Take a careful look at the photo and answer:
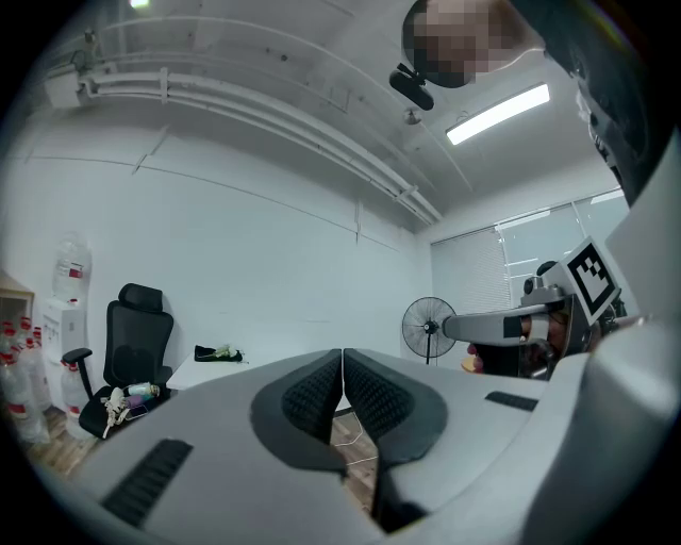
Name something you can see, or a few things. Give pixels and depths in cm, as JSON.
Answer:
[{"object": "desk", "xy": [214, 369], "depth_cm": 69.0}]

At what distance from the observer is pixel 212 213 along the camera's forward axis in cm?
110.9

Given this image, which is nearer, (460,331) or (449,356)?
(460,331)

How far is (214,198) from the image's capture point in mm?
1126

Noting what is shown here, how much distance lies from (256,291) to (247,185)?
1018 mm

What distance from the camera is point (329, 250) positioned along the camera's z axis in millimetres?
1749

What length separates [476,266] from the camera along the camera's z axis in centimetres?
192.5

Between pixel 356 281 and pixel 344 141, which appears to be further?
pixel 356 281

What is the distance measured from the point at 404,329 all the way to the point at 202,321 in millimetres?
2471

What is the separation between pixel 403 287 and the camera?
2434mm

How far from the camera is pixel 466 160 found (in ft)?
6.378

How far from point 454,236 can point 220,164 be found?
3234 mm

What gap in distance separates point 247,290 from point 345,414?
5.532 ft

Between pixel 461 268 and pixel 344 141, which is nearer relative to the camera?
pixel 344 141

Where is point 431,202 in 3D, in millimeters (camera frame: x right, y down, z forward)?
(1695, -1301, 2663)

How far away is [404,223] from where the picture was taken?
111.38 inches

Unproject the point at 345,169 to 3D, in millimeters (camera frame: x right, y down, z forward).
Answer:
(57, -1529, 2170)

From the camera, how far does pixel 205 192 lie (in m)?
1.083
